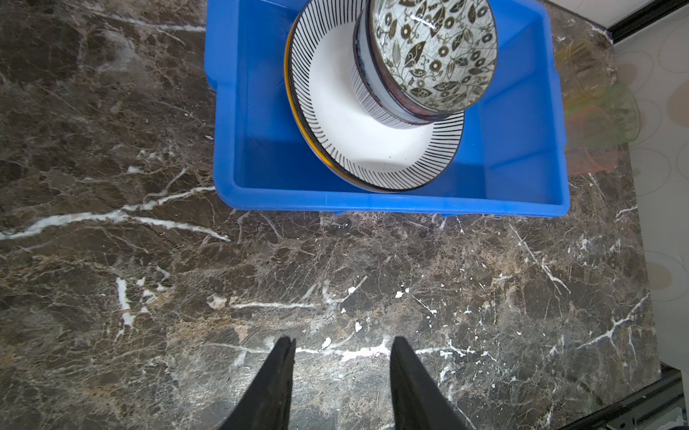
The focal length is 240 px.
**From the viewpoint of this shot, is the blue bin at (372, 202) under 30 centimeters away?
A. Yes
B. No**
A. Yes

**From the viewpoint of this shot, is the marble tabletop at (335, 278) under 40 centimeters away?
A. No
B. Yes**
B. Yes

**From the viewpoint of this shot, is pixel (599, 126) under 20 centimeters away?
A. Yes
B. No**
B. No

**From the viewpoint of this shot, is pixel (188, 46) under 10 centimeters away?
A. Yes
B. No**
B. No

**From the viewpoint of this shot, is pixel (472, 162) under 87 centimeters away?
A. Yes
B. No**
A. Yes

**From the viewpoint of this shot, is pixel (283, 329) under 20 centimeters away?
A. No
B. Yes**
A. No

